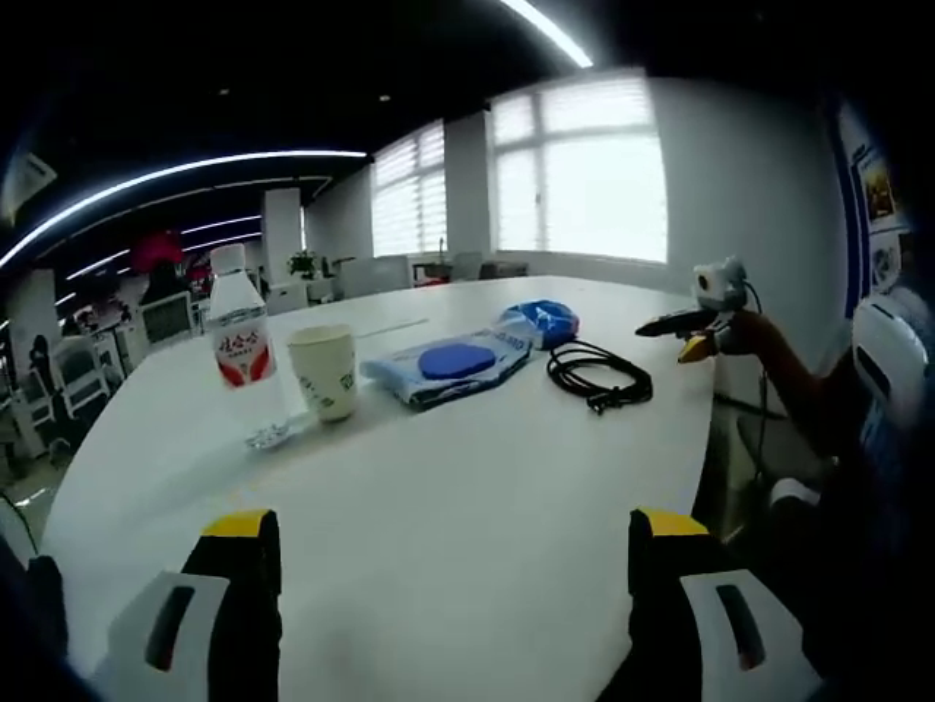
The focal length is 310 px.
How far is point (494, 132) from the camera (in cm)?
243.5
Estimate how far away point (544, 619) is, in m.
0.105
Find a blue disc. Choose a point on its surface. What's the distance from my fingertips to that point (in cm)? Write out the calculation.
Where the fingertips would meet: pixel (454, 491), depth ~ 12.4 cm
Blue disc: pixel (453, 361), depth ~ 37.6 cm
Forward = object depth - fingertip depth = 37.6 - 12.4 = 25.2 cm
Right of the fingertips ~ -0.6 cm
Down from the fingertips ~ -6.3 cm
Distance = sqrt(forward**2 + right**2 + down**2) = sqrt(25.2**2 + (-0.6)**2 + (-6.3)**2) = 26.0 cm
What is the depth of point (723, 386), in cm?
165.8
